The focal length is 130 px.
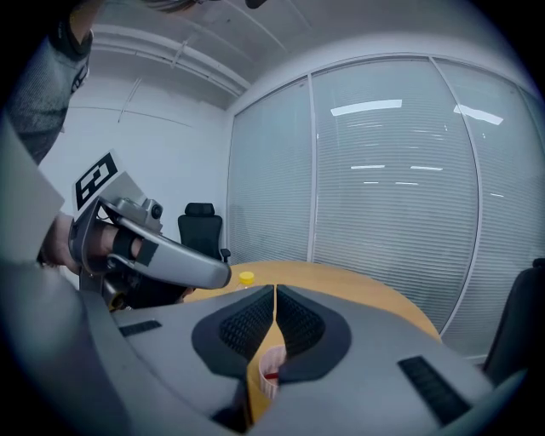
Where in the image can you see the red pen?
(270, 375)

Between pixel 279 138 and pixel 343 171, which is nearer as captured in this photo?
pixel 343 171

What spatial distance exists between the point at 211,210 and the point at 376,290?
1.71 metres

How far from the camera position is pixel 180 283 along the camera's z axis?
8.9cm

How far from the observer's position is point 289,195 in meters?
1.03

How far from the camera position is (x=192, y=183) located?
145.7 centimetres

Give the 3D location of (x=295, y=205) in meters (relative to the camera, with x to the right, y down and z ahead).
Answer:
(0.175, -0.108, 0.989)

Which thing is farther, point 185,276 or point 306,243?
point 306,243

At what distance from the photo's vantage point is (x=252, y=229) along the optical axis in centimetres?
130.3

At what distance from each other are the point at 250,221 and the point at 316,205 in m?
0.70

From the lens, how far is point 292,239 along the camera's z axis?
1.02m

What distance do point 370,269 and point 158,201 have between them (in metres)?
2.06

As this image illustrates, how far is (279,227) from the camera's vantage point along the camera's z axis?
3.582ft

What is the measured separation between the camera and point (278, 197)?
108.9 cm

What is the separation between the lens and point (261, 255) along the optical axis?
48.57 inches

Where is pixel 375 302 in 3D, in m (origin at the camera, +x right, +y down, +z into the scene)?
(0.425, 0.346, 0.393)

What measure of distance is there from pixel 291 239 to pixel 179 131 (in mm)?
1866

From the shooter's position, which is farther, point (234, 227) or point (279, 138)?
point (234, 227)
